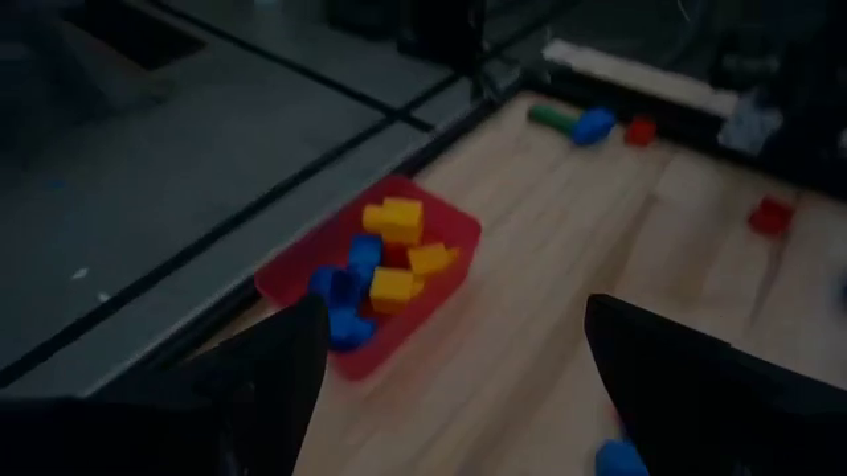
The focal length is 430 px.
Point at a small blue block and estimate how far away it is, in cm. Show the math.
Location: (596, 123)
Endpoints: (576, 143), (609, 110)
Span in pixels = sqrt((609 - 576)^2 + (143 - 110)^2) = 47 px
Real span: about 6.7 cm
Depth = focal length * real span / span in pixels = 430 * 6.7 / 47 = 61.3 cm
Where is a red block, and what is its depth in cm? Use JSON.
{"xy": [639, 138], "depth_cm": 57.7}
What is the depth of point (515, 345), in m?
0.394
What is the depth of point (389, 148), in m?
2.055
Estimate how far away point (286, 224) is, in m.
1.733
